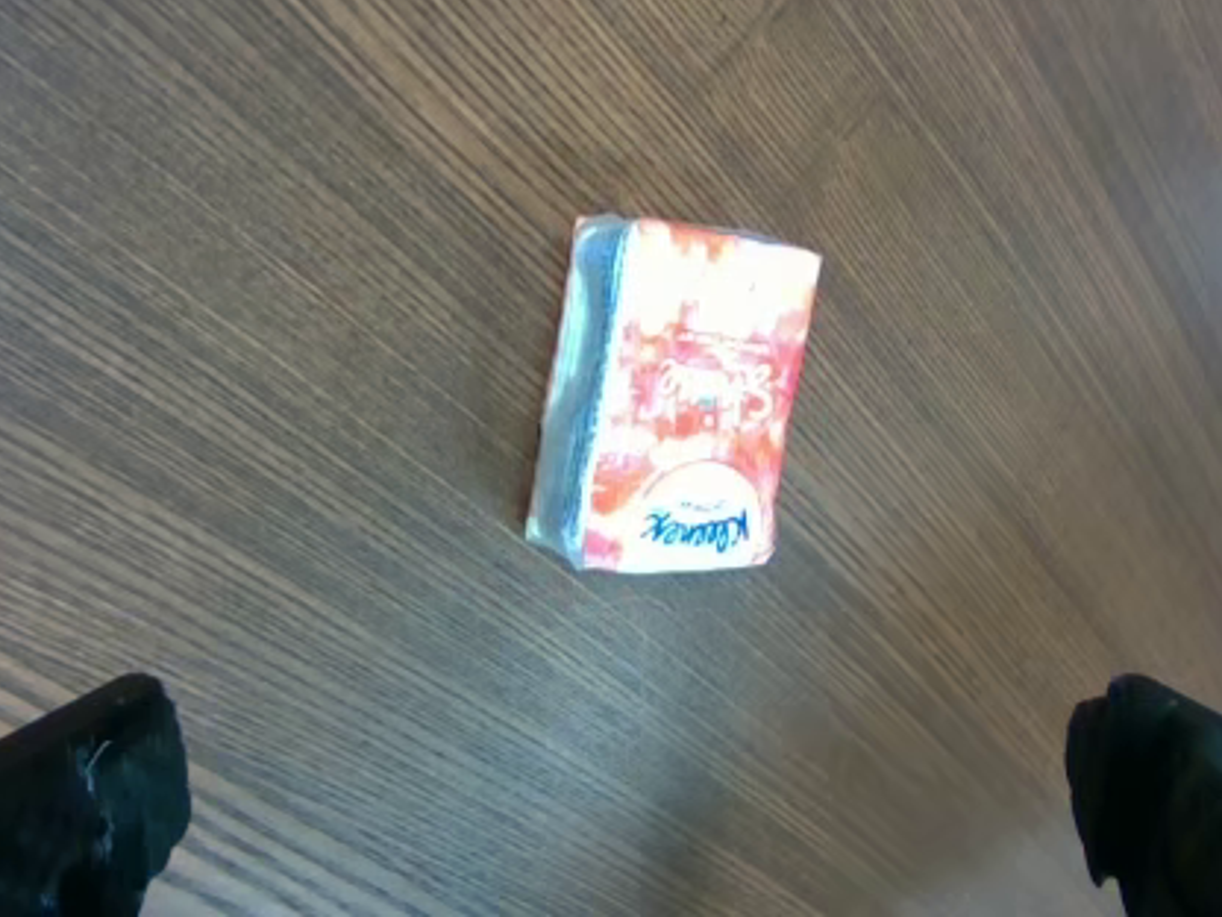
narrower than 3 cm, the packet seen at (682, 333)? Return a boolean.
false
